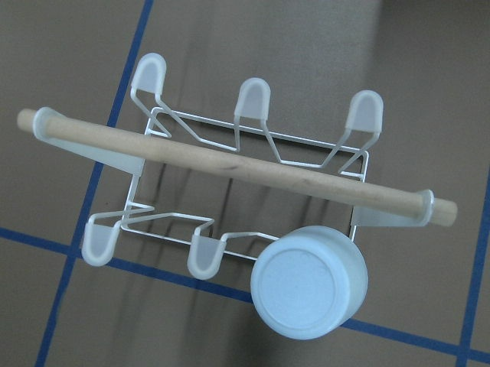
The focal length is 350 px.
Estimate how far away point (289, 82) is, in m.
0.38
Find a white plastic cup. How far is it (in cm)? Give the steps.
Location: (308, 283)
Endpoints: (281, 238), (337, 326)
Apparent size = sqrt((337 - 281)**2 + (326 - 238)**2) = 104 px
Actual size ~ 5.7 cm
Depth = focal length * actual size / apparent size = 350 * 5.7 / 104 = 19.2 cm
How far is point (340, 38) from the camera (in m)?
0.38
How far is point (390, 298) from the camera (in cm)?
34.5
